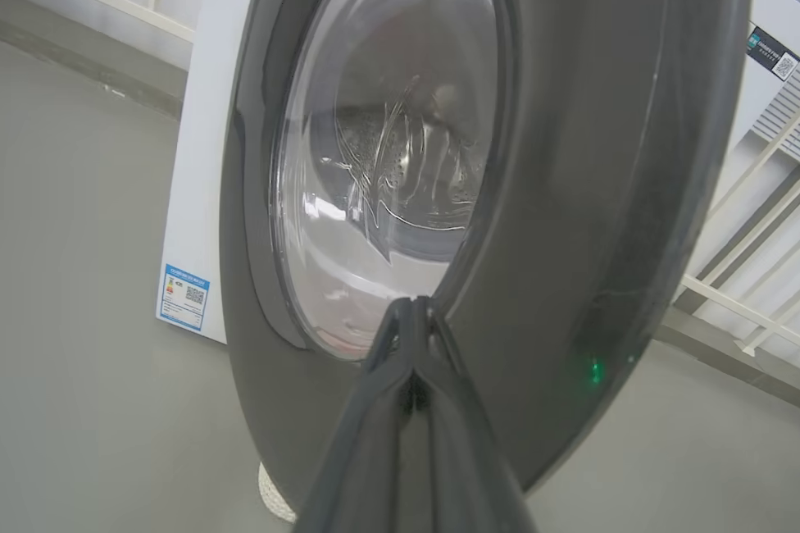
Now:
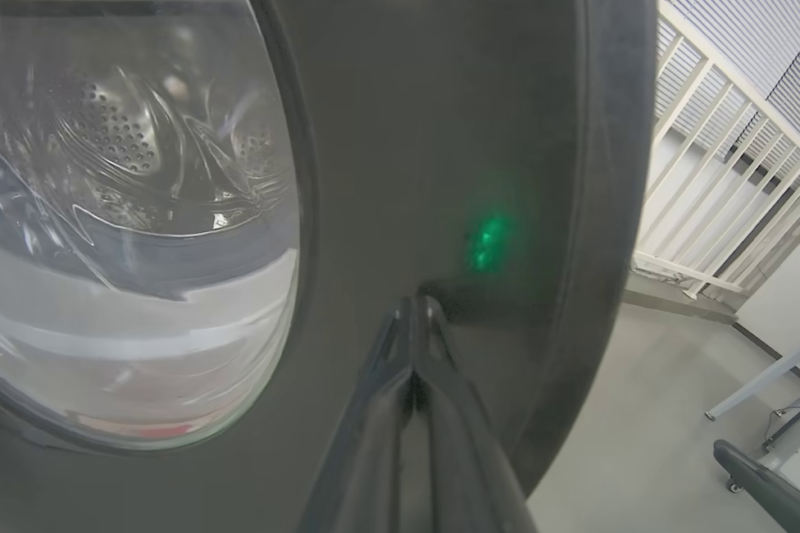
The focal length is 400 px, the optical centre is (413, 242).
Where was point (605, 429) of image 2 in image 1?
[750, 520]
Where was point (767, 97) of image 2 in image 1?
out of view
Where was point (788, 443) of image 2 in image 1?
out of view
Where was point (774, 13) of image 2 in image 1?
out of view
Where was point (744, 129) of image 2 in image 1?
out of view
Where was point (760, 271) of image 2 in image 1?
out of view
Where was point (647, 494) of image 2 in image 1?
out of view
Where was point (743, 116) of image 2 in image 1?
out of view
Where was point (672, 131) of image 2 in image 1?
out of view
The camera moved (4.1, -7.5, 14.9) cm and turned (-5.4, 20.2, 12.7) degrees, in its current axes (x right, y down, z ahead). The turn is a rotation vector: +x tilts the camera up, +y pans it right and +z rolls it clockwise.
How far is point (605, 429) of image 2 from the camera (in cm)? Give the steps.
Same point in image 1: (750, 520)
Lens distortion: too large to triangulate
Estimated depth ≈ 97.6 cm
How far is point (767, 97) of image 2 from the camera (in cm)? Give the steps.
Same point in image 1: out of view, so can't triangulate
Estimated depth ≈ 168.3 cm
